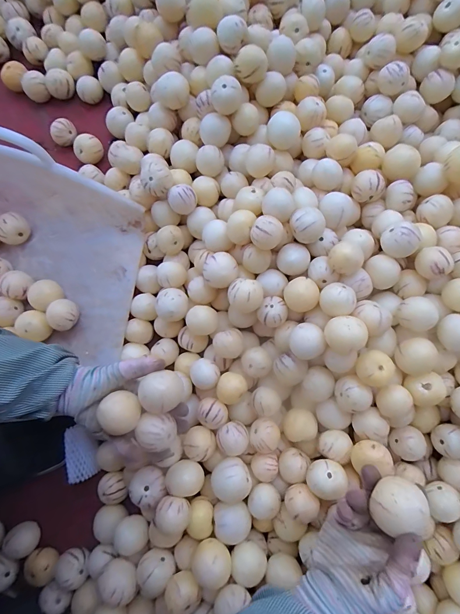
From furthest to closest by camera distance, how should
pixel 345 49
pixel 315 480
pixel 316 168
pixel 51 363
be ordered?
pixel 345 49 > pixel 316 168 > pixel 315 480 > pixel 51 363

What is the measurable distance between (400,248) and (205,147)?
34.1 centimetres

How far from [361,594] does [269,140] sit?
61.0 cm

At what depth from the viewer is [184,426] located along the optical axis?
445 mm

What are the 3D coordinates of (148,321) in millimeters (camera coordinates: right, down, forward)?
(-139, 24, 552)

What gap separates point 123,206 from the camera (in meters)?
0.542

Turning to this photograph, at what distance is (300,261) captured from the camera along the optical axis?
0.482 metres

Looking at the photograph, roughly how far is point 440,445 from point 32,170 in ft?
2.484

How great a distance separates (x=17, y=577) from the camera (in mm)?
495

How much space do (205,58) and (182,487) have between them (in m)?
0.674

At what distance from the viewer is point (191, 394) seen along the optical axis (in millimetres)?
508

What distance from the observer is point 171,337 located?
1.806 ft

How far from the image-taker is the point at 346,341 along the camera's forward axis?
422 millimetres

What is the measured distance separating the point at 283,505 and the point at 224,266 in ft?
1.171

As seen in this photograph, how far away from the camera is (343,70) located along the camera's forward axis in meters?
0.614

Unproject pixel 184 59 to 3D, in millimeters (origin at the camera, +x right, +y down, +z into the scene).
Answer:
(-80, -435, 573)

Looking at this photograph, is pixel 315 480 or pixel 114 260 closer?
pixel 315 480

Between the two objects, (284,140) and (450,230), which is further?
(284,140)

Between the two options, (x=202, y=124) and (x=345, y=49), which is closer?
(x=202, y=124)

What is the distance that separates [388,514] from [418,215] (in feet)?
1.370

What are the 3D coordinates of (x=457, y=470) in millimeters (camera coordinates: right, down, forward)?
(324, 234, 464)

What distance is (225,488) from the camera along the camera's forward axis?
444mm

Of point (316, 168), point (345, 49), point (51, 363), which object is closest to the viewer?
point (51, 363)
